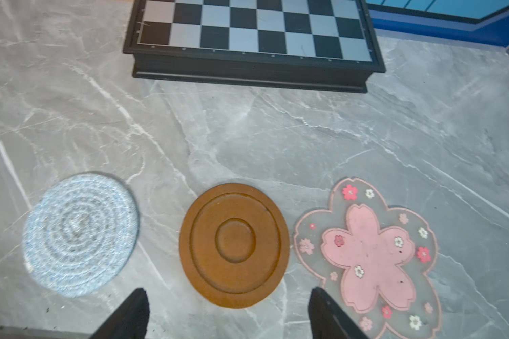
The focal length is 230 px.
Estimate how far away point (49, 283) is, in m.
0.203
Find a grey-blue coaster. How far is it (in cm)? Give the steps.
Location: (81, 230)
Opposite edges: (35, 206), (126, 261)
Size in pixels = sqrt((126 - 35)^2 + (261 - 206)^2) = 106 px
True size ≈ 10.6 cm
Depth = focal length * true size / size in pixels = 230 * 10.6 / 106 = 23.0 cm
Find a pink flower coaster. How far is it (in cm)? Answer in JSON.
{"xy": [365, 245], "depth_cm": 24.0}
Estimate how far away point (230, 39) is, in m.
0.280
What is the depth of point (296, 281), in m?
0.224
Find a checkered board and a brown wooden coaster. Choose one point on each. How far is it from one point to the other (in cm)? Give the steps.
Checkered board: at (246, 13), depth ≈ 29.8 cm
Brown wooden coaster: at (234, 238), depth ≈ 23.0 cm
Gap in the image plane ≈ 25.8 cm
Depth gap = 29.8 - 23.0 = 6.8 cm
Straight-line distance = sqrt(gap in the image plane^2 + depth gap^2) = sqrt(25.8^2 + 6.8^2) = 26.7 cm
